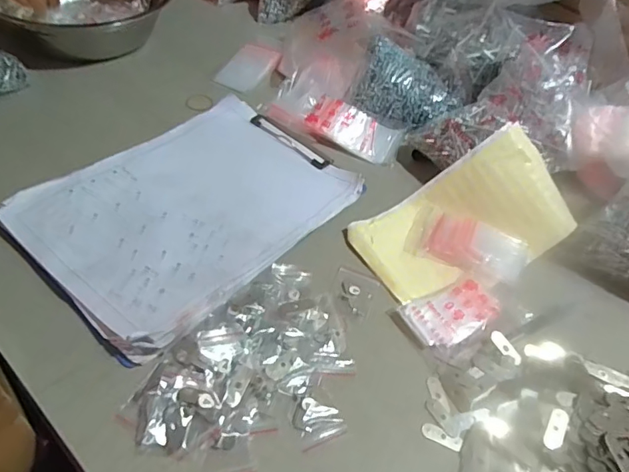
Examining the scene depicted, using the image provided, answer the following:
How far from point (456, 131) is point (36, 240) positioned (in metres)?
0.429

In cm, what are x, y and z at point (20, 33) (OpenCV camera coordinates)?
(-35.4, -24.4, 59.8)

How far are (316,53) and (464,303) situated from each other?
0.373 m

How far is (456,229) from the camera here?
20.29 inches

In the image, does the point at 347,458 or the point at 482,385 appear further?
the point at 482,385

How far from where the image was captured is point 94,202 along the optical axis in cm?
47.5

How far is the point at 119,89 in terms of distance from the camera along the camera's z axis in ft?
2.296

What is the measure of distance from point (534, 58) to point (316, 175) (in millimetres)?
291

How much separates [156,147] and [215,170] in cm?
7.1

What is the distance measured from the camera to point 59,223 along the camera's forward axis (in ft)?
1.482

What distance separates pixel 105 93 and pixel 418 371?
1.787ft

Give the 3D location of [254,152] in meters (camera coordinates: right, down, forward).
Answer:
(-0.067, -0.094, 0.560)

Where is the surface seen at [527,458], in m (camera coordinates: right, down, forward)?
(0.156, 0.163, 0.376)

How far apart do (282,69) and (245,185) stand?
0.219 meters

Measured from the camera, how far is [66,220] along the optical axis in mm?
454

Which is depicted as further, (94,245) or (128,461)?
(94,245)

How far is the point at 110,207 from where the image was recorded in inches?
18.77

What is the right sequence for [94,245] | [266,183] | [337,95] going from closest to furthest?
1. [94,245]
2. [266,183]
3. [337,95]

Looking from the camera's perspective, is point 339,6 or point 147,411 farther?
point 339,6

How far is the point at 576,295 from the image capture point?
494 mm

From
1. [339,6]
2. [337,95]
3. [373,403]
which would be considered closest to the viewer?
[373,403]

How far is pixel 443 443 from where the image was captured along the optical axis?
1.276ft

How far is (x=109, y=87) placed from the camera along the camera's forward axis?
681mm
